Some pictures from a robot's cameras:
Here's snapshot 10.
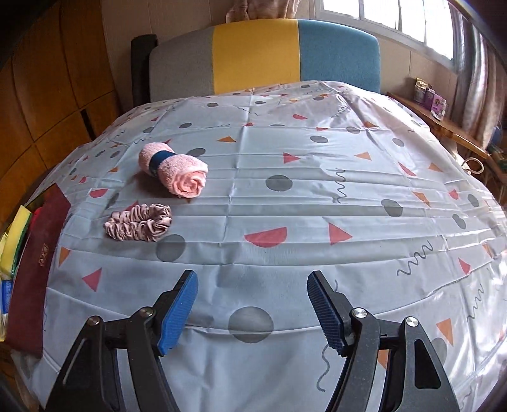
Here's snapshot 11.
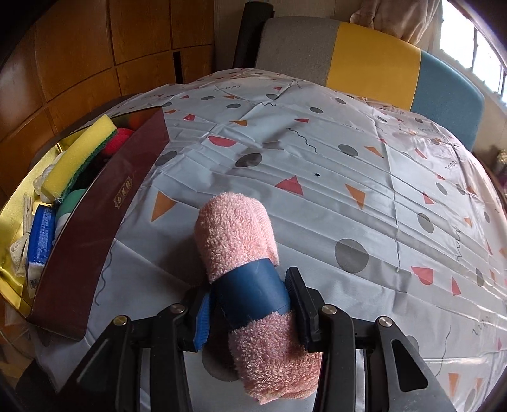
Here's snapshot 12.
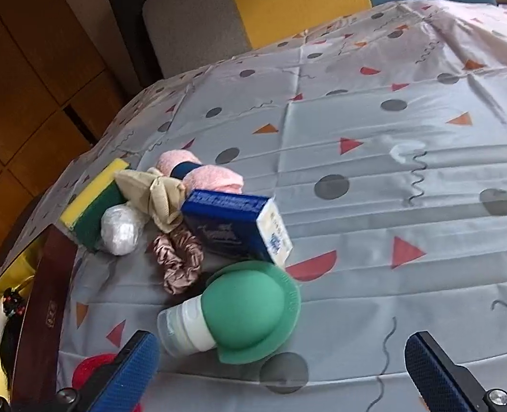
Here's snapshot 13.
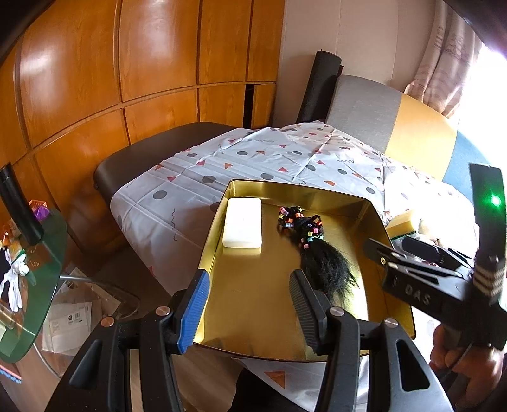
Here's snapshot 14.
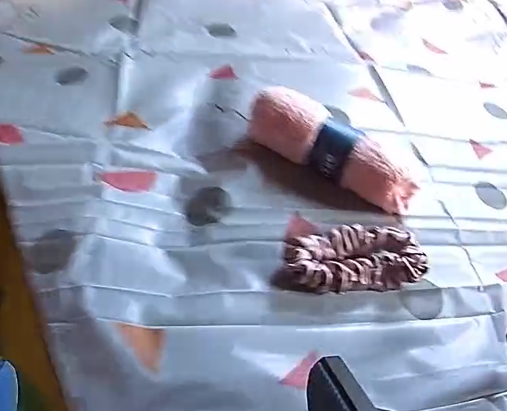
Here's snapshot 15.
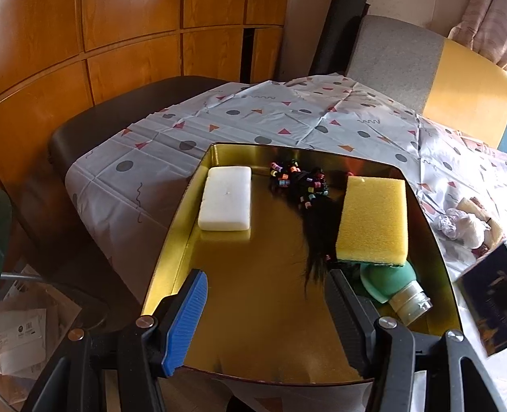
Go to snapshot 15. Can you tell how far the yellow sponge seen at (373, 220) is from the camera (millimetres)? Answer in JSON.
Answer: {"estimate_mm": 222}
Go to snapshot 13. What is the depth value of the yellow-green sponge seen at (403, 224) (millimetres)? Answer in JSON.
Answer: {"estimate_mm": 281}
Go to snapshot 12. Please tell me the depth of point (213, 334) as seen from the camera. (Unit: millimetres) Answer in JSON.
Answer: {"estimate_mm": 163}
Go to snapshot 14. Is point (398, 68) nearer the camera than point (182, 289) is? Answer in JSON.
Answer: {"estimate": false}
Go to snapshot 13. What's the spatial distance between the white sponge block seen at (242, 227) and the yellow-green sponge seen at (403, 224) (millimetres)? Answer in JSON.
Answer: {"estimate_mm": 296}
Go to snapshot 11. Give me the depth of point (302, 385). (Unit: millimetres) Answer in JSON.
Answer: {"estimate_mm": 62}
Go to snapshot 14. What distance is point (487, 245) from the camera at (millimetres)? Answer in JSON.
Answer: {"estimate_mm": 313}
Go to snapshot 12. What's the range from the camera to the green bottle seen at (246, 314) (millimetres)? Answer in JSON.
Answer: {"estimate_mm": 163}
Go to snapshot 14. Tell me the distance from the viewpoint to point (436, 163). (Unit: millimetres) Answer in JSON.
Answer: {"estimate_mm": 368}
